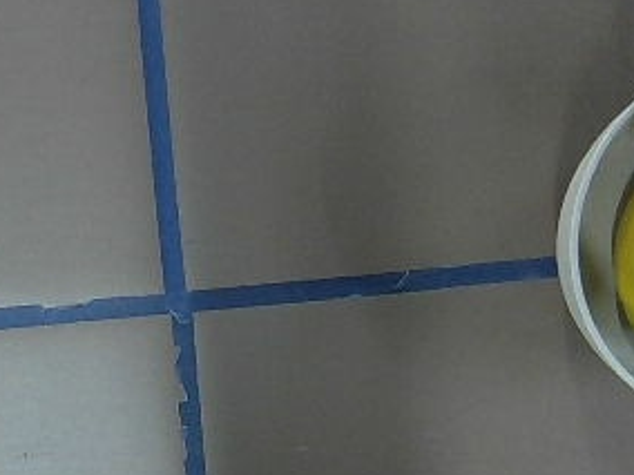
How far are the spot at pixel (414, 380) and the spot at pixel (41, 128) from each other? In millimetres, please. 208
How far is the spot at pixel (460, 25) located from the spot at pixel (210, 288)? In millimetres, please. 164
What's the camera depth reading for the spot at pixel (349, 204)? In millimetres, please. 486
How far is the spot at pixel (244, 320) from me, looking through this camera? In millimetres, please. 479
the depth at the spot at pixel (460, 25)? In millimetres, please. 493
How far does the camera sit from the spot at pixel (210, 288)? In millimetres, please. 477
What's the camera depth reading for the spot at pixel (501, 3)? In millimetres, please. 496
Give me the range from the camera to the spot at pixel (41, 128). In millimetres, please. 466
